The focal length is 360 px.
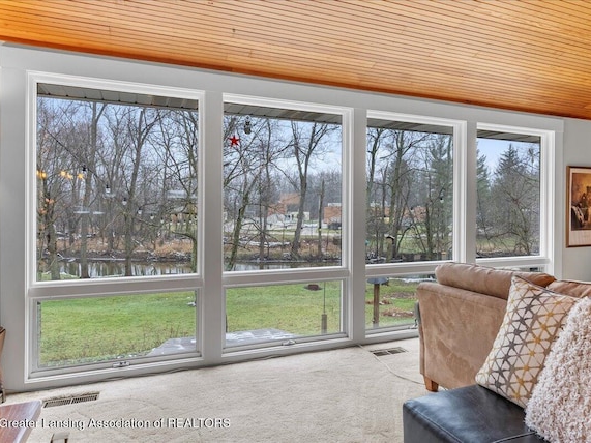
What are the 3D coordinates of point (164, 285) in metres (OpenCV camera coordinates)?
(-1.12, 0.54, 3.11)

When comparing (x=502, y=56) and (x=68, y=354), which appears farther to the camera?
(x=502, y=56)

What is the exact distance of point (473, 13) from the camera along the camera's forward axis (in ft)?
9.46

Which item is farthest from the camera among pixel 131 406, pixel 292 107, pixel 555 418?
pixel 292 107

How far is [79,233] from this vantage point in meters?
2.97

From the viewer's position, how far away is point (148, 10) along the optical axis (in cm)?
261

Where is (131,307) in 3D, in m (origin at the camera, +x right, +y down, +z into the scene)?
(-1.38, 0.73, 3.07)

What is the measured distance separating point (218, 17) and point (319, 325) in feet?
9.37

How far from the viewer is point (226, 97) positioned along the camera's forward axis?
331 centimetres

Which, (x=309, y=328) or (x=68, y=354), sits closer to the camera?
(x=68, y=354)

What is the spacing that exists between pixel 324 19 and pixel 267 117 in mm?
1007

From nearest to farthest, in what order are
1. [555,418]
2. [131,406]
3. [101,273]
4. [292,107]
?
[555,418] → [131,406] → [101,273] → [292,107]

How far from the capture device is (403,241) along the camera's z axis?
13.2 ft

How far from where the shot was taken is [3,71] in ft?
8.73

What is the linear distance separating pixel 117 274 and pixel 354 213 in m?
2.24

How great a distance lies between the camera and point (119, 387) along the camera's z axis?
2.77 meters

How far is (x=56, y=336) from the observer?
2886mm

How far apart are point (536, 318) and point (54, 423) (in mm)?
2773

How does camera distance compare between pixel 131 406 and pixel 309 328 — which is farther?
pixel 309 328

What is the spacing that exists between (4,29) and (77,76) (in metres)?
0.53

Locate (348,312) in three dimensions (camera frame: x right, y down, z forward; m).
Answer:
(0.53, 0.92, 3.69)

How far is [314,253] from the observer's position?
367 centimetres

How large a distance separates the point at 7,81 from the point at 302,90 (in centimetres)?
232
